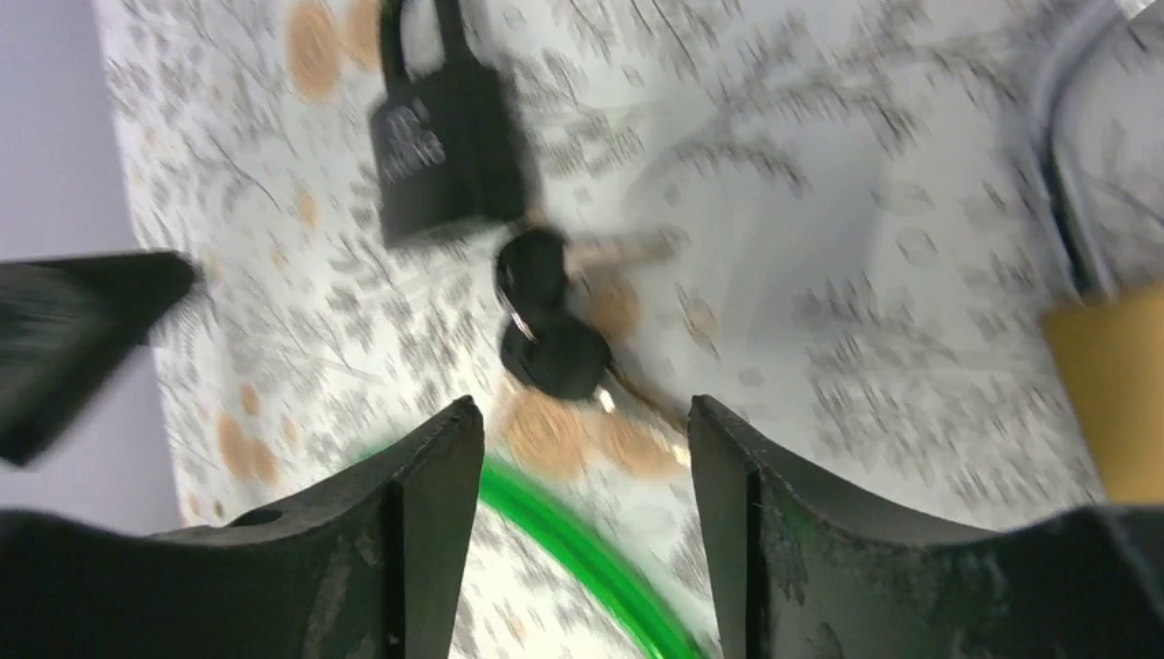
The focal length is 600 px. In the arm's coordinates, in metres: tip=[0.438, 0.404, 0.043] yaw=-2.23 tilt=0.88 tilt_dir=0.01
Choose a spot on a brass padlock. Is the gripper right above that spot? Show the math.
Brass padlock: pixel (1105, 330)
Going straight down, the gripper lands at: (654, 376)
Offset right in the picture ≈ 0.099 m
Offset up in the picture ≈ 0.030 m
Picture right, in the arm's axes = (cos(yaw), sin(yaw)) = (cos(-2.23), sin(-2.23)) = (-0.612, -0.790)
Picture up, in the arm's axes = (-sin(yaw), cos(yaw)) = (0.790, -0.612)
Move = offset right × picture right + offset up × picture up = 0.099 × (-0.612, -0.790) + 0.030 × (0.790, -0.612) = (-0.037, -0.097) m
New position = tip + move = (0.438, 0.404) + (-0.037, -0.097) = (0.401, 0.307) m
Distance to move = √((-0.037)² + (-0.097)²) = 0.104 m
Lined up (within 0.02 m)? 0.104 ≥ 0.02, so no
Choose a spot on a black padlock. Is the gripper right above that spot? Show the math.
Black padlock: pixel (446, 151)
Going straight down, the gripper lands at: (654, 376)
Offset right in the picture ≈ -0.054 m
Offset up in the picture ≈ 0.066 m
Picture right, in the arm's axes = (cos(yaw), sin(yaw)) = (cos(-2.23), sin(-2.23)) = (-0.612, -0.790)
Picture up, in the arm's axes = (-sin(yaw), cos(yaw)) = (0.790, -0.612)
Move = offset right × picture right + offset up × picture up = -0.054 × (-0.612, -0.790) + 0.066 × (0.790, -0.612) = (0.085, 0.002) m
New position = tip + move = (0.438, 0.404) + (0.085, 0.002) = (0.523, 0.406) m
Distance to move = √(0.085² + 0.002²) = 0.085 m
Lined up (within 0.02 m)? 0.085 ≥ 0.02, so no
